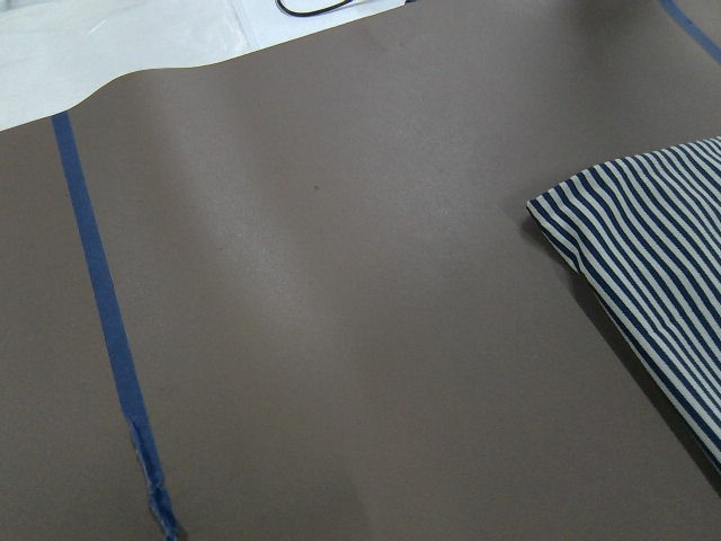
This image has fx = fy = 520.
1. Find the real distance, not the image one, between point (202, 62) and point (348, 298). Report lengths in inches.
~13 inches
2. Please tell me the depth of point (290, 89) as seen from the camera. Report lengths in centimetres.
~33 centimetres
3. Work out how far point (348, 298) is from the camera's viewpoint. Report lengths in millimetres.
~262 millimetres
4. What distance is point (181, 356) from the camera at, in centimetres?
~25 centimetres
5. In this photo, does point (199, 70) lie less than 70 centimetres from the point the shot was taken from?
yes
